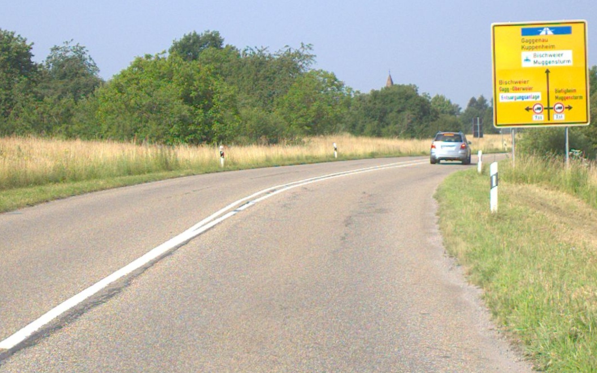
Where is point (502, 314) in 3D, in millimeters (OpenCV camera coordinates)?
(1779, 1109, 17033)

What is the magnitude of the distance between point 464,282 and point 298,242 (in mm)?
6918

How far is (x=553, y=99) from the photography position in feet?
210

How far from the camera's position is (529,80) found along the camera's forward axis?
64.0 m

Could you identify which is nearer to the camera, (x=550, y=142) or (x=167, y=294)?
(x=167, y=294)

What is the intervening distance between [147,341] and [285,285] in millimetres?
5477

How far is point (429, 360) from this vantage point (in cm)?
1417

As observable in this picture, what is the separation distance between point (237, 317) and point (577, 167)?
44.6m

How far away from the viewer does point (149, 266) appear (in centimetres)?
2260

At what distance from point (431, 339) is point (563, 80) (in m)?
49.1

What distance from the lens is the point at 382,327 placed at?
54.4 feet

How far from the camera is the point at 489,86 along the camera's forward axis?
64.1m

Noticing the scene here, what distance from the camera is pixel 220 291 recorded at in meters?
19.6

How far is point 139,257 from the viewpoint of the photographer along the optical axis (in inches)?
940

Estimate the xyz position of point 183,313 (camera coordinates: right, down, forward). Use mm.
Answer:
(-1011, 1121, 17130)

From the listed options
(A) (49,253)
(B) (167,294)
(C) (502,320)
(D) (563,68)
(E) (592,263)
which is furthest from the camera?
(D) (563,68)

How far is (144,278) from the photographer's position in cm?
2090

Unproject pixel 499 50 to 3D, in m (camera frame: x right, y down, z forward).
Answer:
(6.61, -4.44, 63.95)

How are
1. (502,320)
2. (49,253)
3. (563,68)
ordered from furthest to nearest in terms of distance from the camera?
1. (563,68)
2. (49,253)
3. (502,320)

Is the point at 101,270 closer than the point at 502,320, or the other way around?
the point at 502,320

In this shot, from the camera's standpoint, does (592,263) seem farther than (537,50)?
No

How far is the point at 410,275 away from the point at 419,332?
602 cm

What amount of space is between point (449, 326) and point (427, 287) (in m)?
3.67
